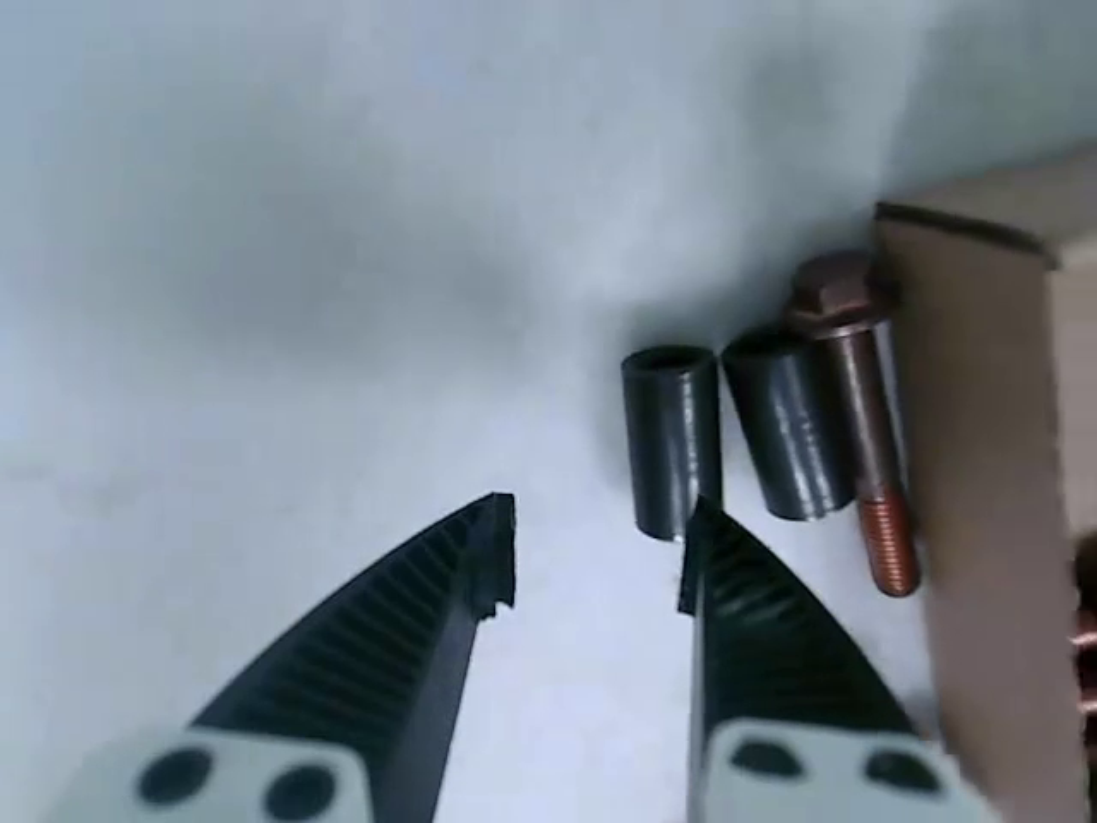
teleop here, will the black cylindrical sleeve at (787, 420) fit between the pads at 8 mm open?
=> No
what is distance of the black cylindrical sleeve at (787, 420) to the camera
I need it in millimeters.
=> 143
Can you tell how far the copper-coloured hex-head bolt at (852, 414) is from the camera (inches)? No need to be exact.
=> 6
